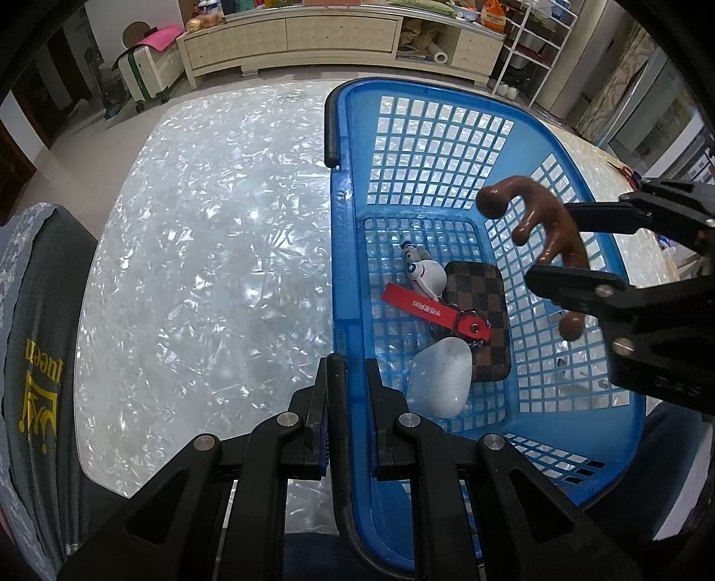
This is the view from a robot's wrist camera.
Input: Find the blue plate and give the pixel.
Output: Not in frame.
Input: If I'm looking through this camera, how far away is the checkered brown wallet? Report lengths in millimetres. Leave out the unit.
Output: 208
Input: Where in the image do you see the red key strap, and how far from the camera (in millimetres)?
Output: (x=429, y=308), 213 mm
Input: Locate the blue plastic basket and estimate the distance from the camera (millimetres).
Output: (x=447, y=134), 190 mm
